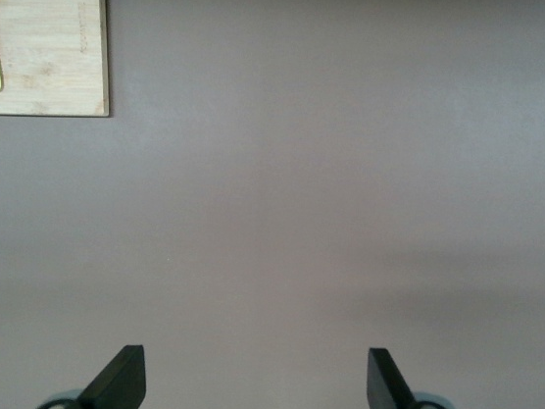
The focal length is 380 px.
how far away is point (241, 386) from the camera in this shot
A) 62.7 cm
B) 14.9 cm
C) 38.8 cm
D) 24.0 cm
A
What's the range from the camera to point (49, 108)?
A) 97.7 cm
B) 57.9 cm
B
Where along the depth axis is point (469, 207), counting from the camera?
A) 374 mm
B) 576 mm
B
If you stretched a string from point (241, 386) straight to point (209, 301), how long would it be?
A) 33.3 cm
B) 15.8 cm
B
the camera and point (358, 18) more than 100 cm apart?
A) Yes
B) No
B
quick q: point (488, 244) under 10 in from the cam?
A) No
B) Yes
A
